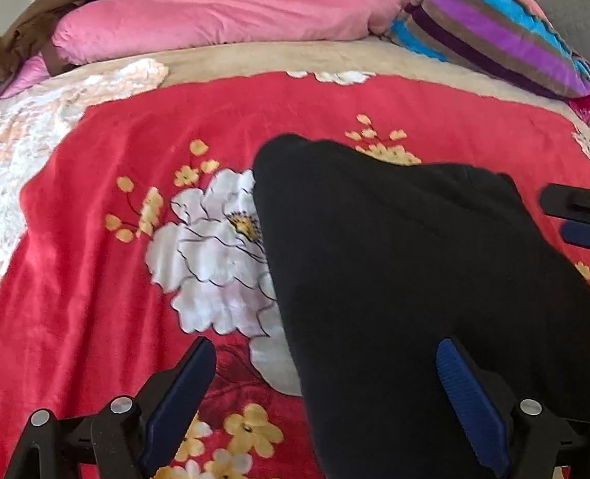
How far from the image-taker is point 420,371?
0.377 ft

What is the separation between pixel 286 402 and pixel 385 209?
0.120 m

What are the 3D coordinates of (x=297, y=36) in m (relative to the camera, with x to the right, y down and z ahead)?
(-0.004, -0.442, 0.590)

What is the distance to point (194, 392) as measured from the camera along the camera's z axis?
0.299 feet

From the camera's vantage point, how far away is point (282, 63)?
1.628ft

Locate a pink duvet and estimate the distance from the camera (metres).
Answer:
[232, 19], 0.543 metres

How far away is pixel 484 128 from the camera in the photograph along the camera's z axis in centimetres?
34.9

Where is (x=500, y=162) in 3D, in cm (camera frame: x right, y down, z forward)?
(23.2, -9.3, 30.1)

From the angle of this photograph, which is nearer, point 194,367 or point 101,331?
point 194,367

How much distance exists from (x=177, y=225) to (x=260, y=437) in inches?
6.46

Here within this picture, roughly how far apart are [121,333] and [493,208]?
0.254 m

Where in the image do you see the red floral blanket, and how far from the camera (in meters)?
(119, 189), 0.239 meters

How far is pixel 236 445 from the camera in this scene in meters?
0.135

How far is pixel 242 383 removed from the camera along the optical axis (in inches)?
6.25

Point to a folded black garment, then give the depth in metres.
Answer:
(408,302), 0.136 metres

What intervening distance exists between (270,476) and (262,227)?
14.3 centimetres

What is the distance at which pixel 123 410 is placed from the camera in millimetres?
65

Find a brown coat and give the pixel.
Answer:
(42, 35)

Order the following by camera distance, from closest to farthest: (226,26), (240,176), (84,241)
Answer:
(84,241) → (240,176) → (226,26)

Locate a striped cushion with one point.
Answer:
[495,45]

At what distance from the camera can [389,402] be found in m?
0.110

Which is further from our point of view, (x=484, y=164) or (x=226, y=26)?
(x=226, y=26)
